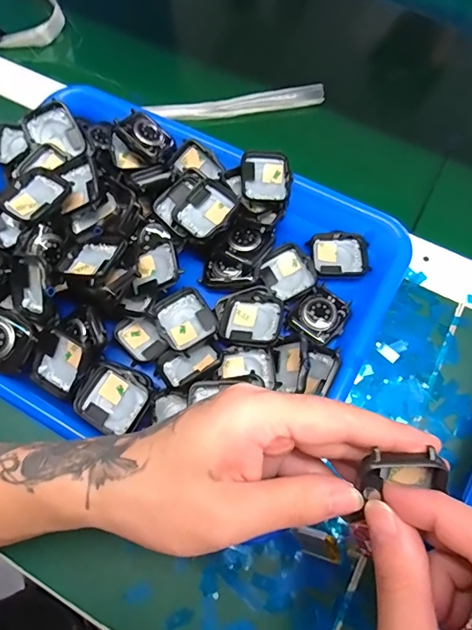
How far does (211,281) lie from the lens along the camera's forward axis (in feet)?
1.049

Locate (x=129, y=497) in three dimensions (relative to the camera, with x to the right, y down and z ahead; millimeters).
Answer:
(-45, 76, 178)

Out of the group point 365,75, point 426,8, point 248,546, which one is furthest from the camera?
point 365,75

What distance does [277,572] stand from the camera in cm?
26.0

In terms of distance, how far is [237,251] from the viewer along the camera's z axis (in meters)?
0.313

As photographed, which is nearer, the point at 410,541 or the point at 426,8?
the point at 410,541

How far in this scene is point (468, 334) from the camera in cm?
31.8

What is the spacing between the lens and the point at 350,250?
334 millimetres

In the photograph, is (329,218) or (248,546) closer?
(248,546)

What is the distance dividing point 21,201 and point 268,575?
29.5cm

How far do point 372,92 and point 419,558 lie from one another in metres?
1.078

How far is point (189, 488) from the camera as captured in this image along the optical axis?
172 mm

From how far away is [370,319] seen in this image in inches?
11.58

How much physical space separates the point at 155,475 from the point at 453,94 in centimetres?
113.8

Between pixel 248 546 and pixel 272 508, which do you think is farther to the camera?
pixel 248 546

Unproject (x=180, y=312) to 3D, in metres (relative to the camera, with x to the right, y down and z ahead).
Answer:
(-0.040, -0.002, 0.310)

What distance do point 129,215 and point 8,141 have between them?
135 millimetres

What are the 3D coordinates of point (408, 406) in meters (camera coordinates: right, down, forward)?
(0.121, 0.064, 0.298)

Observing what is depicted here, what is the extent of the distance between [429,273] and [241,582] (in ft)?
0.842

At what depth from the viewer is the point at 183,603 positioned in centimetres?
25.5

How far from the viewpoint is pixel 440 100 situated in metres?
1.005

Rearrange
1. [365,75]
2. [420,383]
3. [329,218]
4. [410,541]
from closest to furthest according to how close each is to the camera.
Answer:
1. [410,541]
2. [420,383]
3. [329,218]
4. [365,75]

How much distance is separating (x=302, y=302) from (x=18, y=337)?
19.4 cm
